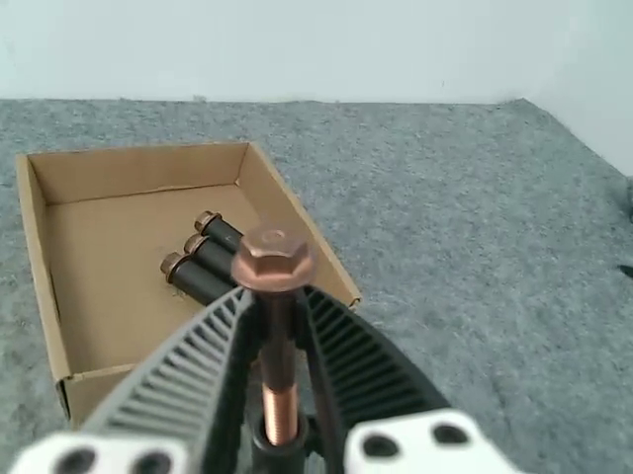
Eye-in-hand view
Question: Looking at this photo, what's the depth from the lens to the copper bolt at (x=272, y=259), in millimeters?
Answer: The camera is 113 mm from the copper bolt at (x=272, y=259).

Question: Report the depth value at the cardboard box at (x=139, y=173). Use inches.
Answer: Depth: 14.9 in.

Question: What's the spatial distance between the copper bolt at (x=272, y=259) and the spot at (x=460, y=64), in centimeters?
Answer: Looks like 67.6 cm.

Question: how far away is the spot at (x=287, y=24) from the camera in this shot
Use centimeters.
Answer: About 53.1 cm.

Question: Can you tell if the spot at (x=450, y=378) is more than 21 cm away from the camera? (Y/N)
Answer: Y

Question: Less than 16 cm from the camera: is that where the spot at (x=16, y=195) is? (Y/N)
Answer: N

